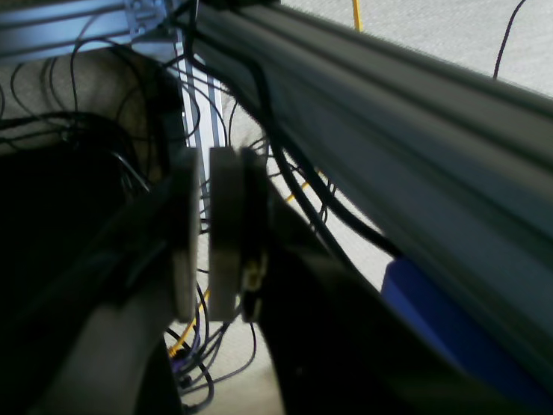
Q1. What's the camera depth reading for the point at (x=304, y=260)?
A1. 7.9 centimeters

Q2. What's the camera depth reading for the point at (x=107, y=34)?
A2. 43.2 centimeters

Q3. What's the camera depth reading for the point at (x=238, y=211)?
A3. 9.7 centimeters

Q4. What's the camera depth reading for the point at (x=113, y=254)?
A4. 7.5 centimeters

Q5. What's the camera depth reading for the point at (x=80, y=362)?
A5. 5.7 centimeters

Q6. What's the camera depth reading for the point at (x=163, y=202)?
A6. 9.2 centimeters

